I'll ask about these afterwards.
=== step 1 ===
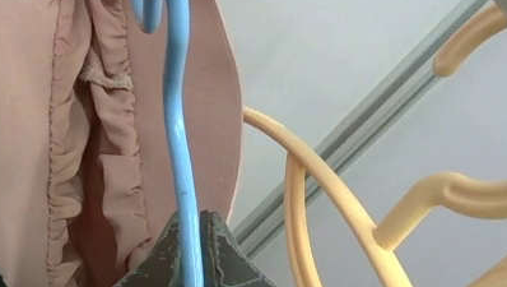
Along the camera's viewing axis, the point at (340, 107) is 22.6 inches out.
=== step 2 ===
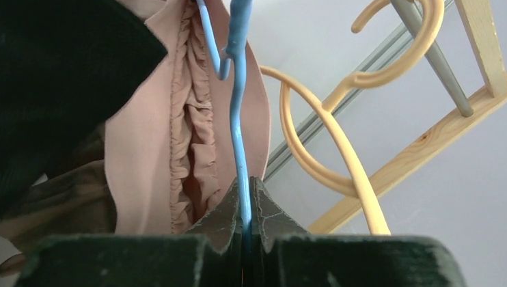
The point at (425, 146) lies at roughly 12.8 inches from the camera.
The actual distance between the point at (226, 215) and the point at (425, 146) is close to 12.0 inches.
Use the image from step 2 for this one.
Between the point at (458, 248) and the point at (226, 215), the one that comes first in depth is the point at (226, 215).
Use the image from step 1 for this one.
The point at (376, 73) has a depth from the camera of 22.2 inches.
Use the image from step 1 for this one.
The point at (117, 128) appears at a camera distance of 7.6 inches.
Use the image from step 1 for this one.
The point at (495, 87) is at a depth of 21.6 inches.
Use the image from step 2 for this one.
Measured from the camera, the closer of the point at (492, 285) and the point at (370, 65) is the point at (492, 285).
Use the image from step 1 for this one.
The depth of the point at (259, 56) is 18.4 inches.
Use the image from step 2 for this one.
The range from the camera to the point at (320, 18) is 18.4 inches.
